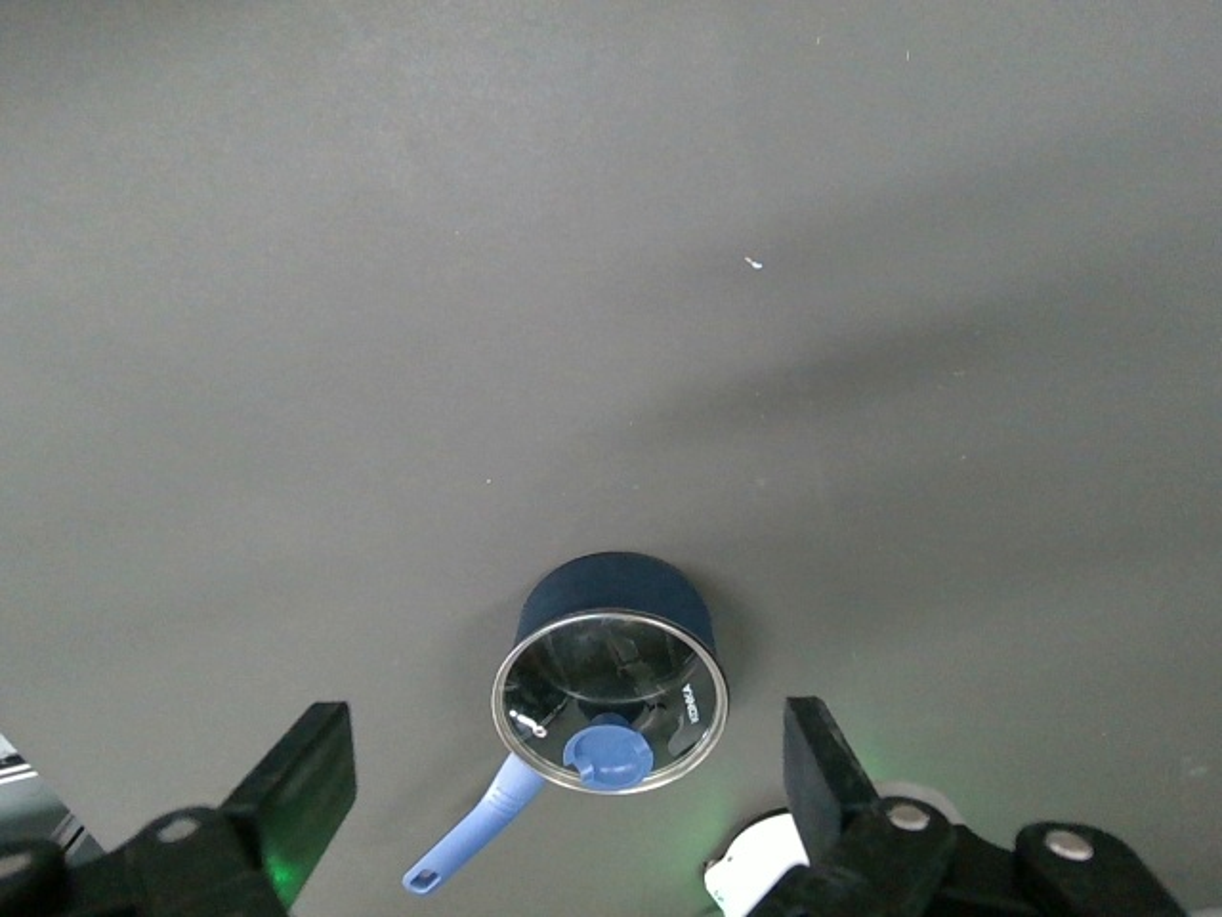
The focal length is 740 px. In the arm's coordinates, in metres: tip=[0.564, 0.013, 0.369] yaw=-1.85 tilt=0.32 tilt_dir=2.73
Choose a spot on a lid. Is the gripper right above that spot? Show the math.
Lid: at (608, 698)
Where the gripper would land: (623, 341)
Offset right in the image: about -0.013 m
Offset up in the image: about -0.247 m
Image right, in the arm's axes = (cos(yaw), sin(yaw)) = (cos(-1.85), sin(-1.85)) = (-0.276, -0.961)
Image up, in the arm's axes = (-sin(yaw), cos(yaw)) = (0.961, -0.276)
Move = offset right * image right + offset up * image up = -0.013 * (-0.276, -0.961) + (-0.247) * (0.961, -0.276) = (-0.234, 0.081) m
New position = tip + move = (0.564, 0.013) + (-0.234, 0.081) = (0.330, 0.094) m
Distance to move = sqrt((-0.234)^2 + 0.081^2) = 0.248 m
Lined up (within 0.02 m)? 0.248 >= 0.02, so no
